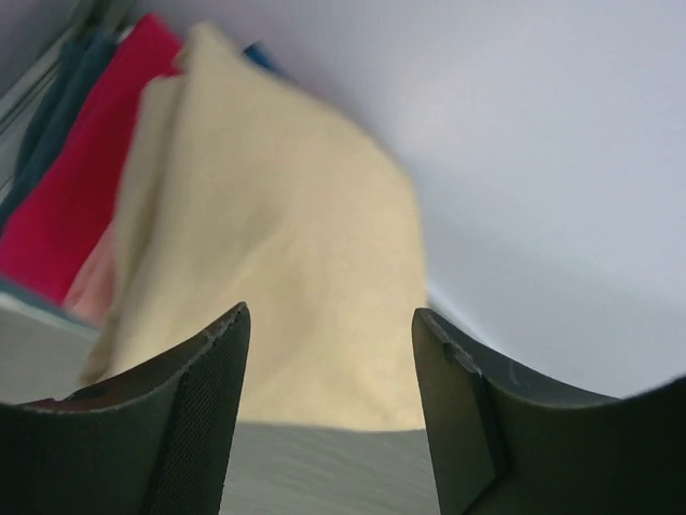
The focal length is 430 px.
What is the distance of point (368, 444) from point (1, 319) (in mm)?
402

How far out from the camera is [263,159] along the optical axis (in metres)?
0.250

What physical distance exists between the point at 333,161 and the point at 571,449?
10.25 inches

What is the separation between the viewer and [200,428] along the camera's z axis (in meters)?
0.092

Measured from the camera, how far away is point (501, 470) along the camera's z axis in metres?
0.071

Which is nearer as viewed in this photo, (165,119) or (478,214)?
(165,119)

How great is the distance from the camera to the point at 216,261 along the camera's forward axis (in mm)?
222

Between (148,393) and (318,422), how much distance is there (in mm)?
223

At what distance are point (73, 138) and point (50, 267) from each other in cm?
7.7

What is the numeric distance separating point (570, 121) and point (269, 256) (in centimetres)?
22.0

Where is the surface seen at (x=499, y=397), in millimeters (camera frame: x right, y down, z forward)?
(27, 24, 71)

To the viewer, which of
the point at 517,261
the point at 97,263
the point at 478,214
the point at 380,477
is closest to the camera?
the point at 97,263

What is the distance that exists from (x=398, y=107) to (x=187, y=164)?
183mm

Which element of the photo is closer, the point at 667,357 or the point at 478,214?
the point at 478,214

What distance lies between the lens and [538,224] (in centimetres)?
39.3

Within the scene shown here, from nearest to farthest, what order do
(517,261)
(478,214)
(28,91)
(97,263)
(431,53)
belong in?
1. (97,263)
2. (431,53)
3. (28,91)
4. (478,214)
5. (517,261)

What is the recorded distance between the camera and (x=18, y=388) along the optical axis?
29.9 centimetres

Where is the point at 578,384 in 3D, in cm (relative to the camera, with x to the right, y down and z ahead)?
(42.6, 23.0, 75.6)

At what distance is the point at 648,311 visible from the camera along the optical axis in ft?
1.500

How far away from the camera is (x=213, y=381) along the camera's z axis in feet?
0.331

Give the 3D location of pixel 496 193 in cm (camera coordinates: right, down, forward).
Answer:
(13.7, -5.7, 37.8)

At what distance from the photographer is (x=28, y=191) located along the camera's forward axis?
0.254 meters

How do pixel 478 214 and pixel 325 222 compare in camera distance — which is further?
pixel 478 214
